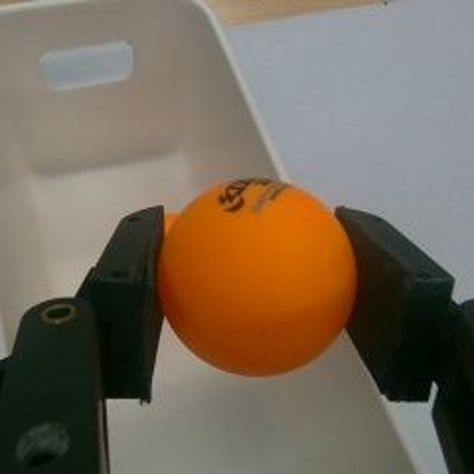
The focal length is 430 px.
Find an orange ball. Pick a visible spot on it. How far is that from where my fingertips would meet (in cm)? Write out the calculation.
Where the fingertips would meet: at (243, 244), depth ≈ 11.2 cm
Orange ball: at (261, 318), depth ≈ 7.7 cm
Forward = object depth − fingertip depth = 7.7 − 11.2 = -3.5 cm
Right of the fingertips ≈ 0.0 cm
Down from the fingertips ≈ 1.3 cm
Straight-line distance = √(forward² + right² + down²) = √((-3.5)² + 0.0² + 1.3²) = 3.7 cm
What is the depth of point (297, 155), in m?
0.265
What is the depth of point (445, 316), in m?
0.074
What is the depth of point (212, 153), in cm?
20.8
